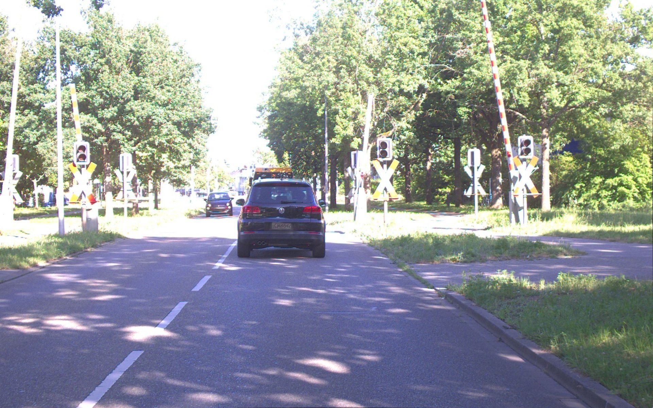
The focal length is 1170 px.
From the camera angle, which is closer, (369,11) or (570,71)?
(570,71)

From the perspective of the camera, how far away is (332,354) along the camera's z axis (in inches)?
420

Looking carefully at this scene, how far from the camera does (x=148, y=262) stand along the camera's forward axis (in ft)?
77.1

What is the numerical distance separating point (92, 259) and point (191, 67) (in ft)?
112

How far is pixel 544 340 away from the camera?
10.7 metres

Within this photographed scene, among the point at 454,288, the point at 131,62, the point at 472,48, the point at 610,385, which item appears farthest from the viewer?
the point at 472,48

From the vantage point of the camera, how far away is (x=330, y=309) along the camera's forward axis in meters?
14.5

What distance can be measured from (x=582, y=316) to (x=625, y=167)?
149 ft

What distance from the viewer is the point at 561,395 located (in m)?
8.72

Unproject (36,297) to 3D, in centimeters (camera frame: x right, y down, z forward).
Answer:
(-418, 141, 1691)

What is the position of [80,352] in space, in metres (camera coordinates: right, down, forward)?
(-2.28, 1.41, 10.88)

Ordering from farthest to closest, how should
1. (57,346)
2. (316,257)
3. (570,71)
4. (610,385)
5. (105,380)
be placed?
(570,71), (316,257), (57,346), (105,380), (610,385)

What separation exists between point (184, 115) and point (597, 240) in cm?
2969

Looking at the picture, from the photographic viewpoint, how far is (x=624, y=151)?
55.1 meters

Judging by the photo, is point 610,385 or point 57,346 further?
point 57,346

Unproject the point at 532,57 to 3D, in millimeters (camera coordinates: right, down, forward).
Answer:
(9468, -6421, 53057)

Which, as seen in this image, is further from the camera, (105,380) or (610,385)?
(105,380)

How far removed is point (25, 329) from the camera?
12840 millimetres

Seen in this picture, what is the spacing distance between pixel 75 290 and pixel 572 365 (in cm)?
1013

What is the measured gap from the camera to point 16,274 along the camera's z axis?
21.5 m

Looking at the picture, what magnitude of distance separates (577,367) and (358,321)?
172 inches

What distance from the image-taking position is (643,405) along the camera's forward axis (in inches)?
300

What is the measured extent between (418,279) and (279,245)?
197 inches
